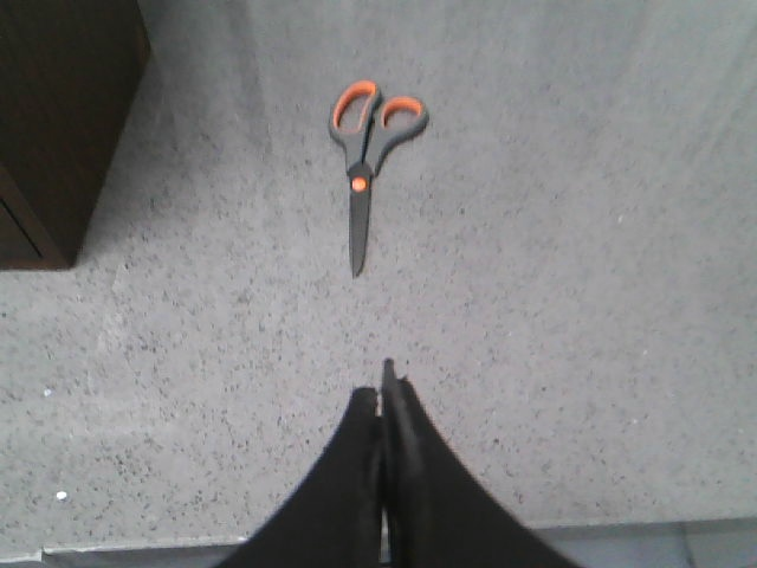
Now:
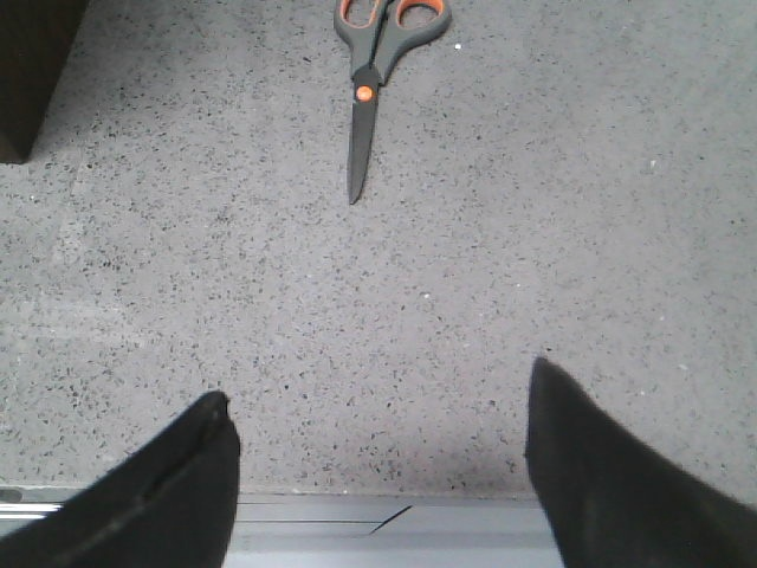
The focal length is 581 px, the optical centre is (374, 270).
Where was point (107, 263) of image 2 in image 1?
[144, 346]
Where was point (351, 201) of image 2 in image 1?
[354, 275]
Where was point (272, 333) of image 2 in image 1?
[292, 394]
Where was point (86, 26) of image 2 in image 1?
[121, 154]
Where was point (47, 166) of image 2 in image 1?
[91, 270]
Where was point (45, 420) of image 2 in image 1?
[95, 488]
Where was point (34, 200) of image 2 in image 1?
[81, 299]
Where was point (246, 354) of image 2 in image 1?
[270, 415]
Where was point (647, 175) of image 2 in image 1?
[616, 229]
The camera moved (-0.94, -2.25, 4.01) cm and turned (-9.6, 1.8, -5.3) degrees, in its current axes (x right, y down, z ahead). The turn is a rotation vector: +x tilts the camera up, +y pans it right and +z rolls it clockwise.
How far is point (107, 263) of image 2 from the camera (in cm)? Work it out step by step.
Match in image 1: (144, 346)
Lens distortion: small
With the camera's turn undone = (144, 346) rotated by (9.6, -1.8, 5.3) degrees = (122, 226)
Disparity in y = 226 − 263 = -37 px
Pixels from centre = 226 − 270 = -44 px
Depth = (focal length × move down − pixels from centre × move ahead) ÷ disparity = (581 × (-2.25) − (-44) × 4.01) ÷ (-37) = (-1307.25 − (-176.44)) ÷ (-37) = -1130.81 ÷ (-37) = 30.6 cm
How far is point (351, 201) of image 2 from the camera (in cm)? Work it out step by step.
Match in image 1: (354, 275)
Lens distortion: small
With the camera's turn undone = (354, 275) rotated by (9.6, -1.8, 5.3) degrees = (339, 174)
Disparity in y = 174 − 201 = -27 px
Pixels from centre = 174 − 270 = -96 px
Depth = (focal length × move down − pixels from centre × move ahead) ÷ disparity = (581 × (-2.25) − (-96) × 4.01) ÷ (-27) = (-1307.25 − (-384.96)) ÷ (-27) = -922.29 ÷ (-27) = 34.2 cm
